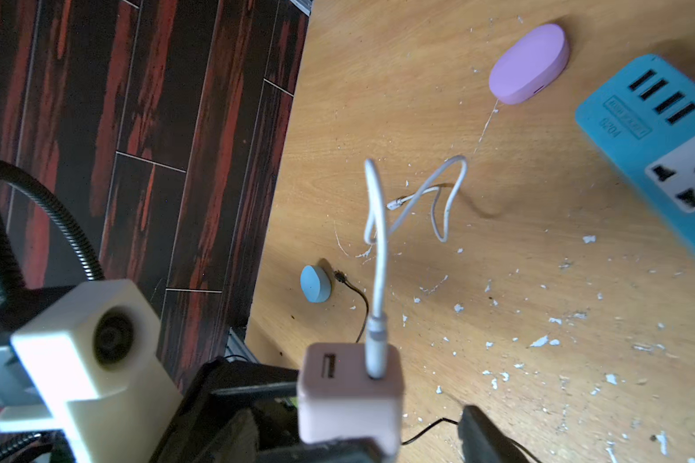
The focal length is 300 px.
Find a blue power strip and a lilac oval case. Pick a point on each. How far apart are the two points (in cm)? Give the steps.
Blue power strip: pixel (693, 157), depth ≈ 16.7 cm
Lilac oval case: pixel (533, 63), depth ≈ 24.9 cm
Gap in the image plane ≈ 10.6 cm
Depth gap = 24.9 − 16.7 = 8.2 cm
Straight-line distance = √(gap in the image plane² + depth gap²) = √(10.6² + 8.2²) = 13.4 cm
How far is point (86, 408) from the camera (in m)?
0.096
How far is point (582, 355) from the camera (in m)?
0.216
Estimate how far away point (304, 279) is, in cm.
45.6
